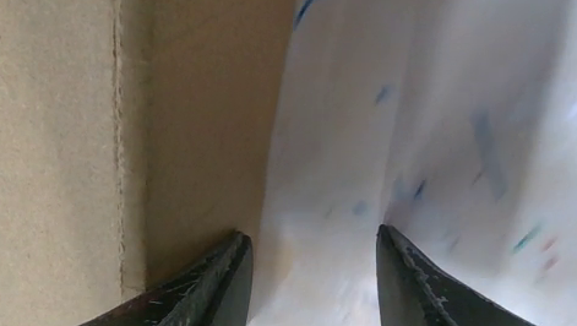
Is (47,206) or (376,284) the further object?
(376,284)

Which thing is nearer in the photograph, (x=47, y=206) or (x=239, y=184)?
(x=47, y=206)

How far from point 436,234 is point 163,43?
87 mm

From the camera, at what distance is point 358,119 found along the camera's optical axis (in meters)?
0.13

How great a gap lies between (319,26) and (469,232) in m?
0.07

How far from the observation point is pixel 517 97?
115mm

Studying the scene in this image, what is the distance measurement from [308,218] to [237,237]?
2.5cm

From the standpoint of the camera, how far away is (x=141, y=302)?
0.309ft

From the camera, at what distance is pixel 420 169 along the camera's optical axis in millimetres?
133

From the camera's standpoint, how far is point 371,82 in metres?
0.13

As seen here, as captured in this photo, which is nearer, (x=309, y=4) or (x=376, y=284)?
(x=309, y=4)

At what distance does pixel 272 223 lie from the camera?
16.2 centimetres

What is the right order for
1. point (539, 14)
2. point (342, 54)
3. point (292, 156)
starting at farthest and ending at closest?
point (292, 156)
point (342, 54)
point (539, 14)

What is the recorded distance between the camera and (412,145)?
0.13 m

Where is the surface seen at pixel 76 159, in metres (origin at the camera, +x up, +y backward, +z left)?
(0.001, -0.108, 0.042)

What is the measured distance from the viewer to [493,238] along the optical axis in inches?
5.33

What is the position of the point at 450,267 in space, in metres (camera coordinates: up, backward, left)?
(-0.029, -0.145, -0.045)

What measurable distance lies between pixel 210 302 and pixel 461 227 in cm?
7.0

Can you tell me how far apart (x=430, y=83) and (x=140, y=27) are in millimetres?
66

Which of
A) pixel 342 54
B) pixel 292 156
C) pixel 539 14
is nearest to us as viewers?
pixel 539 14

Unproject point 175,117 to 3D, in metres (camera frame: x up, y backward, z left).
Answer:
(0.009, -0.108, 0.022)

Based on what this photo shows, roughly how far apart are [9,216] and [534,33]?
0.400 ft

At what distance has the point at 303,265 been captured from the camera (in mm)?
166
